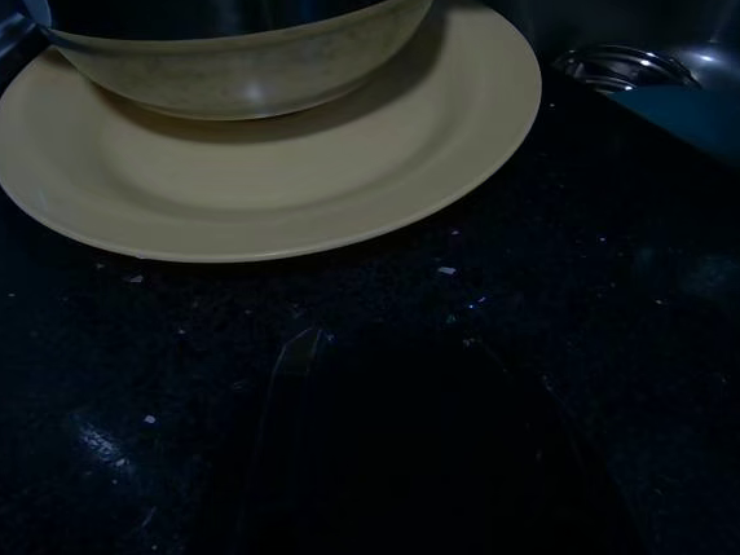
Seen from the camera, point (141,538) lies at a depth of 113 mm.
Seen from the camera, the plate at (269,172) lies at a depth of 193 mm.
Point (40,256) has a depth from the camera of 173 mm.
